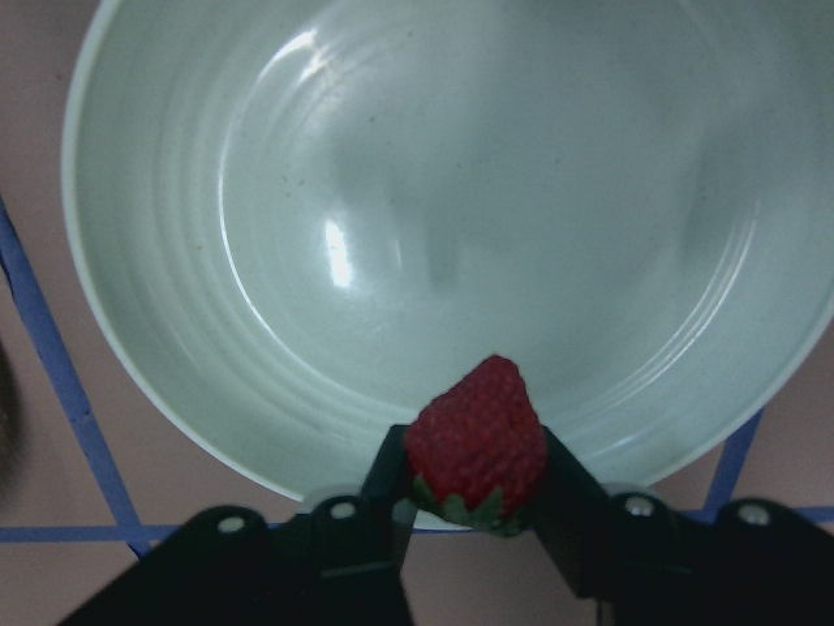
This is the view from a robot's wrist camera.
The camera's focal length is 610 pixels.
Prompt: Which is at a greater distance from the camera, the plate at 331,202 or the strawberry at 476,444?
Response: Looks like the plate.

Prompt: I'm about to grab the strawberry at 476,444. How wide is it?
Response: About 2.9 centimetres across.

